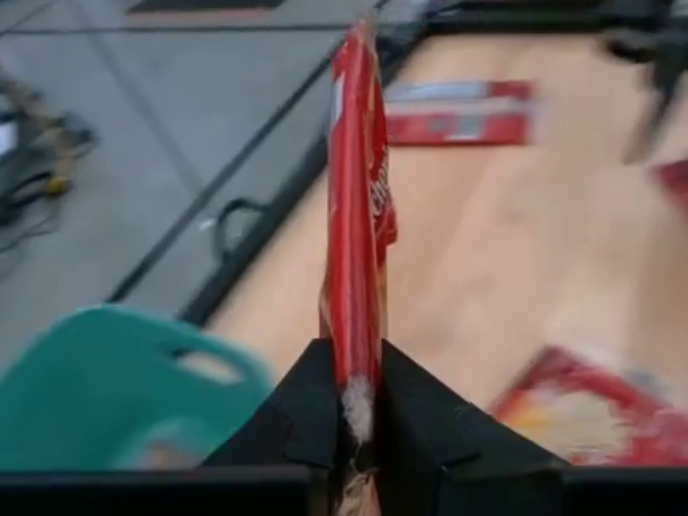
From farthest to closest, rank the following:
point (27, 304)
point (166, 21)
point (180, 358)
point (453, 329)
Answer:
point (166, 21), point (27, 304), point (453, 329), point (180, 358)

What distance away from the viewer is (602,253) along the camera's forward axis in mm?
403

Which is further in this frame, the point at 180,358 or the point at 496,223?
the point at 496,223

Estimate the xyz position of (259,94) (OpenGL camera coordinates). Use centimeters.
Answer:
(-43.6, 83.5, -263.1)

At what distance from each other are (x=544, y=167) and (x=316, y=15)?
3.00 metres

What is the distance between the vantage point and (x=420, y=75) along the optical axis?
0.64 meters

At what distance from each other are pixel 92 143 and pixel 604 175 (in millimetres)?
2811

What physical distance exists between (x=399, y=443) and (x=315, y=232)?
42.3cm

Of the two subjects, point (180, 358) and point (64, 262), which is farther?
point (64, 262)

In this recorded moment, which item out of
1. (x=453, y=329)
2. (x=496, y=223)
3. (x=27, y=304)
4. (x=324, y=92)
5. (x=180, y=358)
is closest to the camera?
(x=180, y=358)

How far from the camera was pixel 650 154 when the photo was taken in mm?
464

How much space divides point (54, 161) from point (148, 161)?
1.972 feet

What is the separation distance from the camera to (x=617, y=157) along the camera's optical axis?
1.548ft

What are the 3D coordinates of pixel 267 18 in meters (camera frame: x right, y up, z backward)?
(-0.492, 1.523, -3.280)

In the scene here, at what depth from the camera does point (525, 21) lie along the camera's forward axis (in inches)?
25.48

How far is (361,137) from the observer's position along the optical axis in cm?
9.7

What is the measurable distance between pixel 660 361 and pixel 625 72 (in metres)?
0.35

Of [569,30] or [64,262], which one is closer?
[569,30]

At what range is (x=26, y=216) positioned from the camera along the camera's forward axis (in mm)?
2364

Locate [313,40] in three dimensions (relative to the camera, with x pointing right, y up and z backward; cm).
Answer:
(-17.5, 121.3, -289.7)

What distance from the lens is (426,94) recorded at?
1.926 feet

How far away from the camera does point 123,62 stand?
3387mm

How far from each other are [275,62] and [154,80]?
31.96 inches
